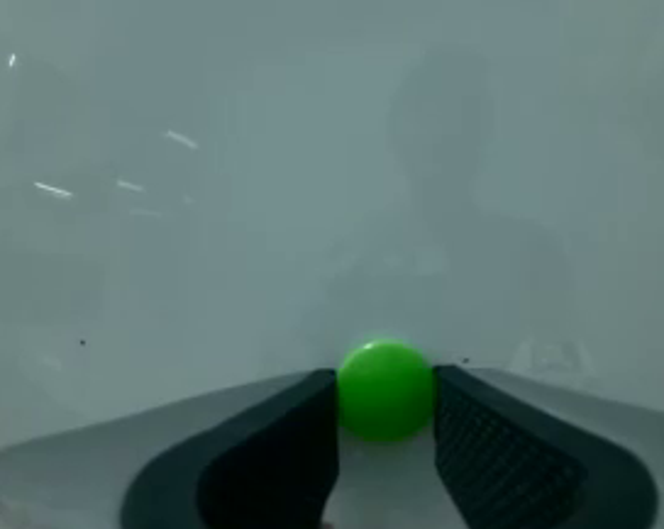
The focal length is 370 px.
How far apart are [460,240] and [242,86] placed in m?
0.095

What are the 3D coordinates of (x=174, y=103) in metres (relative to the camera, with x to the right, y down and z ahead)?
(-0.059, -0.057, 0.122)

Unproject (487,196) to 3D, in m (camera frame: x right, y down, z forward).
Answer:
(0.053, -0.022, 0.118)

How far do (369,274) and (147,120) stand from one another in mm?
97

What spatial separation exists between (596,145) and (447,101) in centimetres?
6.4

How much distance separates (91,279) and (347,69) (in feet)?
0.389

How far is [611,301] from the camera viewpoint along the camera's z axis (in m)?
0.116

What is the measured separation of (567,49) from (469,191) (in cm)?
8.3

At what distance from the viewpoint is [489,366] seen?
0.117m

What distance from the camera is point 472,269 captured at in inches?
4.63

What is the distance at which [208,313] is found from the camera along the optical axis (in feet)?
0.391

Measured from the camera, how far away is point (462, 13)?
12.1 cm

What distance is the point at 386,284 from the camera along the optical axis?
0.388ft

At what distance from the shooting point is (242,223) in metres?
0.120

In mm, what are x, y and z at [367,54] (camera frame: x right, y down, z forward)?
(12, -77, 121)

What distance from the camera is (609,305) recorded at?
0.380 ft

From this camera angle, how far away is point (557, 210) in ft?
0.385

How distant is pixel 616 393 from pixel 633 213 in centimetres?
6.9
